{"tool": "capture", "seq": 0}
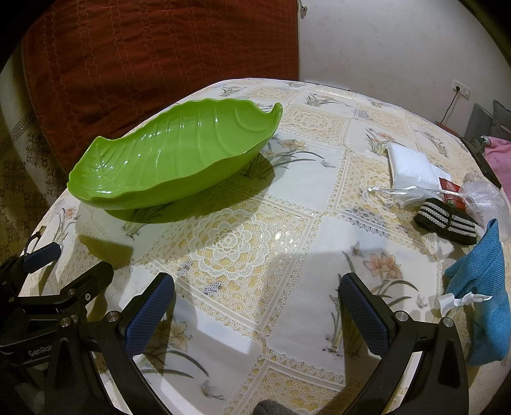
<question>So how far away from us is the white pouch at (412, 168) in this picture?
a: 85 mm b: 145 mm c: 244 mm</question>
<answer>b</answer>
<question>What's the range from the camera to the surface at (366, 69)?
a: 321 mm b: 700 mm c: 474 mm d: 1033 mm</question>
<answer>d</answer>
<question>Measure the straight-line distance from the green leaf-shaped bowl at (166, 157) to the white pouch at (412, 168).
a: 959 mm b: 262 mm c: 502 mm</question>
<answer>b</answer>
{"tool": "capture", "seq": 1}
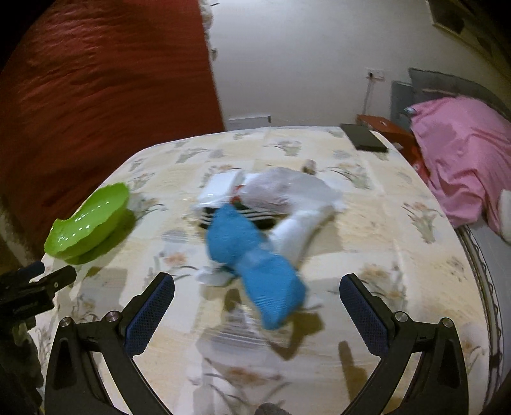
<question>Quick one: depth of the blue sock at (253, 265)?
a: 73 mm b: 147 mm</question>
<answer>b</answer>
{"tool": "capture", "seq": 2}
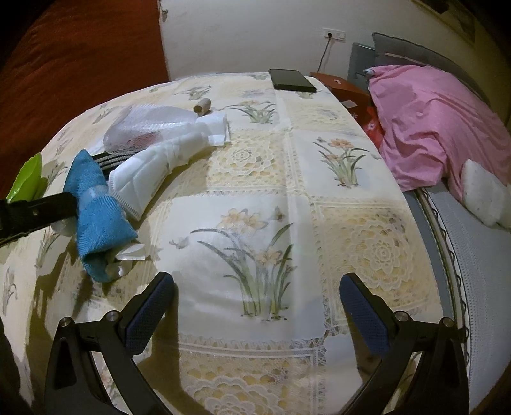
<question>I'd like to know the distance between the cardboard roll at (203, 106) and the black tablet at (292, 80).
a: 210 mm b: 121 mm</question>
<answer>a</answer>
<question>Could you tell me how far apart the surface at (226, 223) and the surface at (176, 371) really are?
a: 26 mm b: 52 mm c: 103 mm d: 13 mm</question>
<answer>c</answer>
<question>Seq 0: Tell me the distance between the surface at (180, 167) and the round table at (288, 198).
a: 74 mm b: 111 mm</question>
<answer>b</answer>
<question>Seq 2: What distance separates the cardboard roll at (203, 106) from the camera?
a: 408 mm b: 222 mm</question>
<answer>b</answer>
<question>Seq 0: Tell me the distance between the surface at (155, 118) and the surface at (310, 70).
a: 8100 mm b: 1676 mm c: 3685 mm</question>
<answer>b</answer>
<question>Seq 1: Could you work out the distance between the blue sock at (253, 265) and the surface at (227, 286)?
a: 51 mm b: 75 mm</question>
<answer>a</answer>
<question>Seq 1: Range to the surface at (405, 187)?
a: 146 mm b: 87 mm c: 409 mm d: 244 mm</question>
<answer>d</answer>
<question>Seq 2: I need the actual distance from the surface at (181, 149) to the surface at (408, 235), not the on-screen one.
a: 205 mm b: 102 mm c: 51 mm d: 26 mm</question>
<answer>a</answer>
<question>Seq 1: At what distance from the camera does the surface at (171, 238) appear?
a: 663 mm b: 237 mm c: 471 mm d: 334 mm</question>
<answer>b</answer>
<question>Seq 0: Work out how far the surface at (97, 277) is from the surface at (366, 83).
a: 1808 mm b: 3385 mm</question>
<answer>a</answer>
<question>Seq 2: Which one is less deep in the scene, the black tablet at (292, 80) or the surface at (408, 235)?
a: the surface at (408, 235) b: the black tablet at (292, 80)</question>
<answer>a</answer>
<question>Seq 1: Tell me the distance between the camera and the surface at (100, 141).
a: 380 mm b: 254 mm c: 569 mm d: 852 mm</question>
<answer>c</answer>
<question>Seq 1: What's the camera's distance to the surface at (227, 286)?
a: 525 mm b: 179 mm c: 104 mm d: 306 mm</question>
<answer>b</answer>
